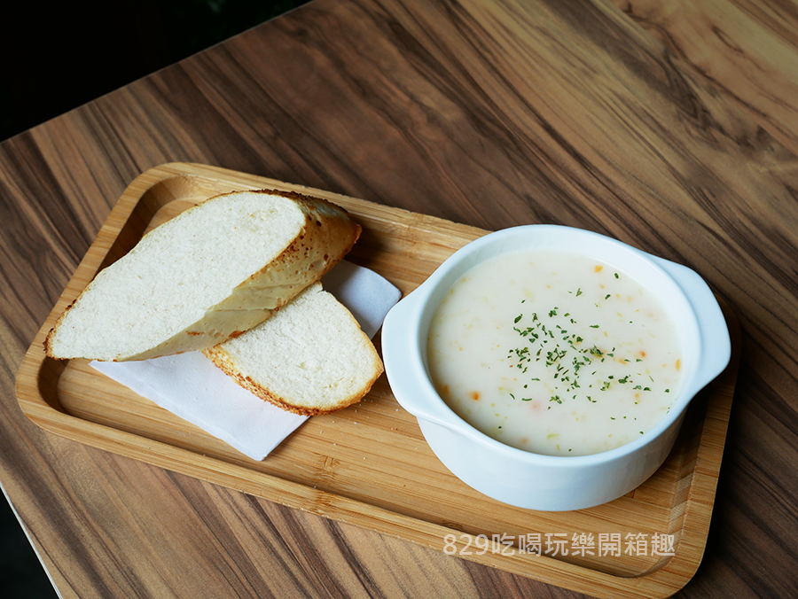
Do you know how wide the sliced bread @ 204,276 is?
A) 0.009 metres B) 0.033 metres C) 0.062 metres D) 0.018 metres
Answer: C
Do you know how wide the white ceramic bowl @ 523,464 is?
A) 0.117 metres B) 0.229 metres
Answer: A
How far would I have to move to get from the white napkin @ 230,399 to the white ceramic bowl @ 523,464 in a straight line?
A) 0.895 metres B) 0.278 metres C) 0.155 metres D) 0.499 metres
Answer: C
how far away is the white napkin @ 230,399 from the camera in this shot
A) 0.477 metres B) 0.877 metres
Answer: A
whats closer to the camera the white ceramic bowl @ 523,464 or the sliced bread @ 204,276
A) the sliced bread B) the white ceramic bowl
Answer: B
How long is the sliced bread @ 204,276 in actual size?
A) 0.101 metres B) 0.159 metres
Answer: B
